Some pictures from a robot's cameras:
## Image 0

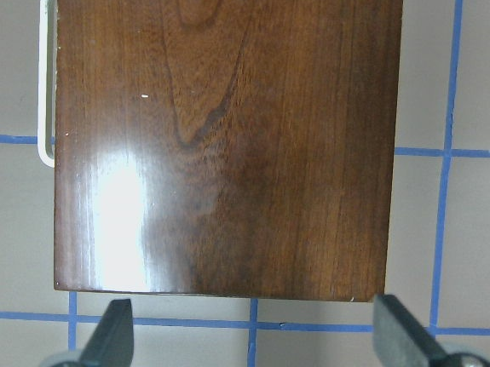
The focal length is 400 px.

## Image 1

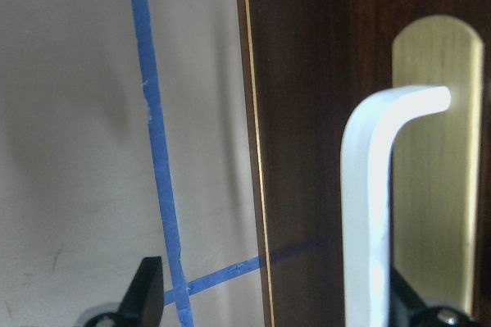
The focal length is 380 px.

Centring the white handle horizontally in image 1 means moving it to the left.
